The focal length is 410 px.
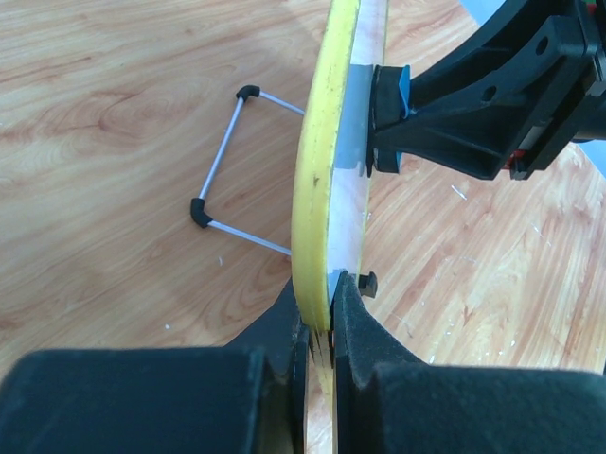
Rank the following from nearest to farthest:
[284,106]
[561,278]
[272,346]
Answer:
[272,346], [284,106], [561,278]

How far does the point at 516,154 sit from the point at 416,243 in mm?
206

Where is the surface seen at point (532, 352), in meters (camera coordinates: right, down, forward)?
(0.261, 0.142, 0.447)

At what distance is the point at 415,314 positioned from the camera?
391mm

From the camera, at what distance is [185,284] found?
0.991 feet

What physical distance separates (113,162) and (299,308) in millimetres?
263

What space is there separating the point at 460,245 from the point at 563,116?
0.283m

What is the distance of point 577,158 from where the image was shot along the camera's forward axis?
2.301 feet

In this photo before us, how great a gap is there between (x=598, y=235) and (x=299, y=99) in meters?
0.537

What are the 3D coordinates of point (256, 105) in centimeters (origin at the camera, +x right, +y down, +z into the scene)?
(-4.5, -11.8, 39.9)

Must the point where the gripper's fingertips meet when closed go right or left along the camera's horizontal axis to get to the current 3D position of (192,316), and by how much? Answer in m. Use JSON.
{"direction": "left", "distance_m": 0.085}

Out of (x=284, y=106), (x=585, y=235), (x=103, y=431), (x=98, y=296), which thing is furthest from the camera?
(x=585, y=235)

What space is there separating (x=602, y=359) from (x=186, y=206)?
0.543 metres

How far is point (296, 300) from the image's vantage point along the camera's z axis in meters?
0.100

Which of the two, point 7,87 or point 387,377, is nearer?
point 387,377

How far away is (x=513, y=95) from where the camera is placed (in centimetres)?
19.5

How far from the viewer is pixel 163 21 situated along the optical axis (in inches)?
15.26

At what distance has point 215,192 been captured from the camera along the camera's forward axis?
34.3 centimetres

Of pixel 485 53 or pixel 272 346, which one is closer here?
pixel 272 346

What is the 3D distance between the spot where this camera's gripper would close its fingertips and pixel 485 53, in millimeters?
166

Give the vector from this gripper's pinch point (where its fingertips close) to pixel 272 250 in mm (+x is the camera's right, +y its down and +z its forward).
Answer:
(-32, -1, 197)

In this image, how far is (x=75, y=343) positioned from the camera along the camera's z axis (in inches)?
10.09

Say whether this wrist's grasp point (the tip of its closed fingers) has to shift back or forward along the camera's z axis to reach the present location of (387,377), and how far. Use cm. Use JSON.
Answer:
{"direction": "back", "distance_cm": 11.3}

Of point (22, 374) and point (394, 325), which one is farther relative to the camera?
point (394, 325)

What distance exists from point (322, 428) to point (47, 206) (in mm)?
250

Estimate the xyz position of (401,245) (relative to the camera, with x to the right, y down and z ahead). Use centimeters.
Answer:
(10.2, 1.9, 41.8)

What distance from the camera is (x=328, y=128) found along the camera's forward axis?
83 mm
